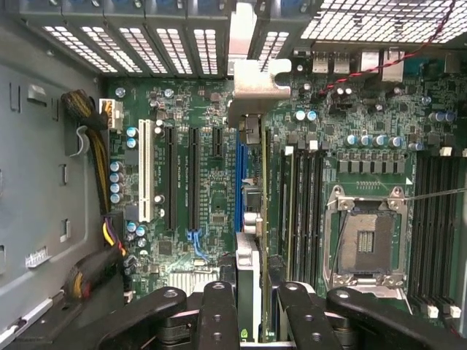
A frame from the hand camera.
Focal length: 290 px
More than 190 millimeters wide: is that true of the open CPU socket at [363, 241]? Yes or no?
no
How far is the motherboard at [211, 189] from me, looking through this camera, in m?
Roughly 0.256 meters.
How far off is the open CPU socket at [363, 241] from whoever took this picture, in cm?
Estimated at 26.3 centimeters.
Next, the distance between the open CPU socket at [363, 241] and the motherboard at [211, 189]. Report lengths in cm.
It's about 14.7 centimeters.
